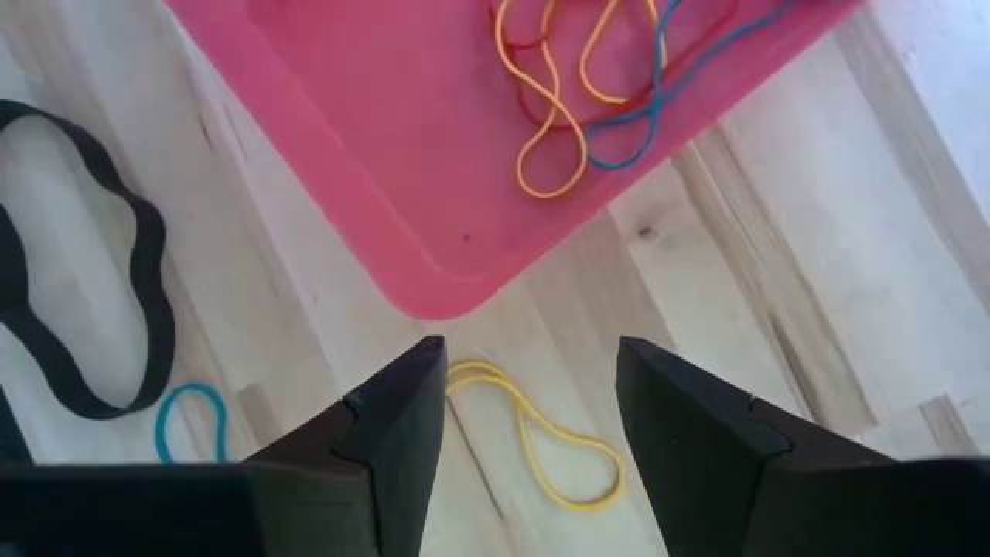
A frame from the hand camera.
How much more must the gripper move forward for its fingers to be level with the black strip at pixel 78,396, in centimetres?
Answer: Roughly 8.7 cm ahead of the tips.
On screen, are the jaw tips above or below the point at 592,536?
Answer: In the image, the jaw tips are above the point at 592,536.
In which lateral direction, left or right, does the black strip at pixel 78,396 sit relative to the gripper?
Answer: Hmm, left.
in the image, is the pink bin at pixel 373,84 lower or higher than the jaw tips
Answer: The pink bin at pixel 373,84 is higher in the image.
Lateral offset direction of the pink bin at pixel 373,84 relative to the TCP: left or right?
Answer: For the pink bin at pixel 373,84, it's left.
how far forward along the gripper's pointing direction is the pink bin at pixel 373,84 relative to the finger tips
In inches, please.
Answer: About 5.2 in along the axis.
